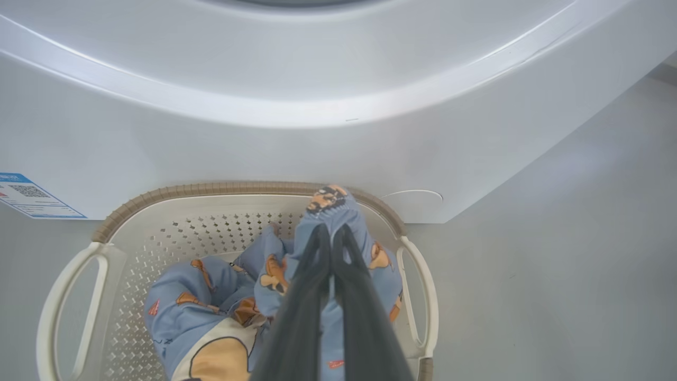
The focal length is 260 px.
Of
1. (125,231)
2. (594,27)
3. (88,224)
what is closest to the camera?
(594,27)

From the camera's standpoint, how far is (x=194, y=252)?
30.6 centimetres

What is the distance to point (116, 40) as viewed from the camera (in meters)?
0.145

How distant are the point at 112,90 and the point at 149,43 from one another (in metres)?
0.042

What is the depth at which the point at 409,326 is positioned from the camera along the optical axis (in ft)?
0.760

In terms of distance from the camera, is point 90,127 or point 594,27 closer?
point 594,27

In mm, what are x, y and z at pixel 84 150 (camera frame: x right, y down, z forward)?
(-201, -29, 201)

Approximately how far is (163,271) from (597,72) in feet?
1.336

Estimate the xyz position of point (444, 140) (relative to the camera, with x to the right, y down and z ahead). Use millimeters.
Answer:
(93, -40, 227)

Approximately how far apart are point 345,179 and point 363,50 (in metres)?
0.134

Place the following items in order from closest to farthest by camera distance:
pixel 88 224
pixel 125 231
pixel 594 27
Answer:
pixel 594 27, pixel 125 231, pixel 88 224

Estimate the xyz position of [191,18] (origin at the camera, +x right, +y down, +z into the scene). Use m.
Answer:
(-0.081, -0.093, 0.141)

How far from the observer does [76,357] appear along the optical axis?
17.8cm

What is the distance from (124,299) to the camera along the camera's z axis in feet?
0.744

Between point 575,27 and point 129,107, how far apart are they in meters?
0.279

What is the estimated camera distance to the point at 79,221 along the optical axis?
1.062 ft

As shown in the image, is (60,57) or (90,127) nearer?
(60,57)

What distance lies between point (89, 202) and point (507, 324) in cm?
55.0

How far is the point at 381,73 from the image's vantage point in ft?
0.586

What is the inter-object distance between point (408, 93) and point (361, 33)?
55mm

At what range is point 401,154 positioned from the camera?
9.51 inches

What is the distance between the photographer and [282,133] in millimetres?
206

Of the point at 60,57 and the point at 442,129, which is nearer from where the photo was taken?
the point at 60,57
